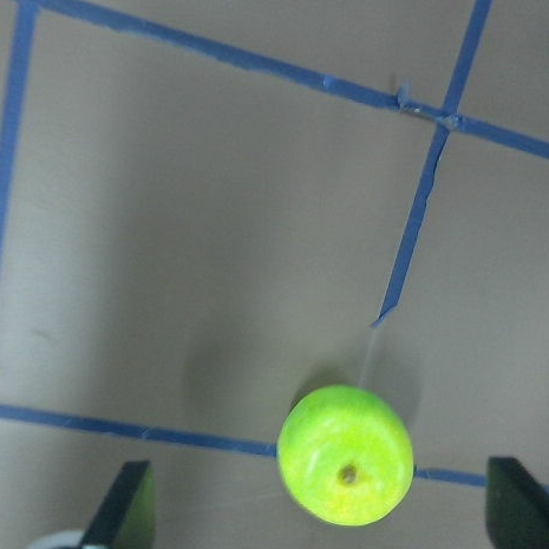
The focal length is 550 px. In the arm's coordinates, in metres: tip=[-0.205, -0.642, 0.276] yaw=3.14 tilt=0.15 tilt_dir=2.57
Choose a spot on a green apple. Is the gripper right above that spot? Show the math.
Green apple: pixel (345, 445)
Spot straight below the gripper: (255, 303)
Gap right in the picture ≈ 0.047 m
Gap up in the picture ≈ -0.076 m
Picture right, in the arm's axes = (cos(yaw), sin(yaw)) = (cos(3.14), sin(3.14)) = (-1.000, 0.002)
Picture up, in the arm's axes = (-sin(yaw), cos(yaw)) = (-0.002, -1.000)
Move = gap right * picture right + gap up * picture up = 0.047 * (-1.000, 0.002) + (-0.076) * (-0.002, -1.000) = (-0.047, 0.076) m
Goal = tip + move = (-0.205, -0.642) + (-0.047, 0.076) = (-0.252, -0.566) m
Distance to move = sqrt((-0.047)^2 + 0.076^2) = 0.089 m
Lined up (within 0.02 m)? 0.089 >= 0.02, so no
